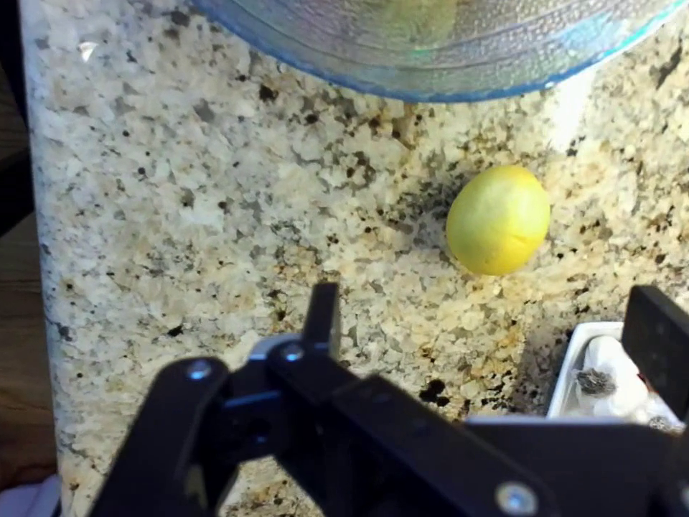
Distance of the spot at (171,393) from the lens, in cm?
Close to 10.2 cm.
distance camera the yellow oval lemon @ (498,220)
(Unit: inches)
Roughly 11.6 in.
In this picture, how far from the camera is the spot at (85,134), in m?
I'd estimate 0.306 m.
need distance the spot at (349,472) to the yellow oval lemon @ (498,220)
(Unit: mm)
Approximately 222 mm.
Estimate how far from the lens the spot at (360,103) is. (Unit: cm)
The camera is 31.2 cm from the spot at (360,103).
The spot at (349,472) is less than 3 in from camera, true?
No.
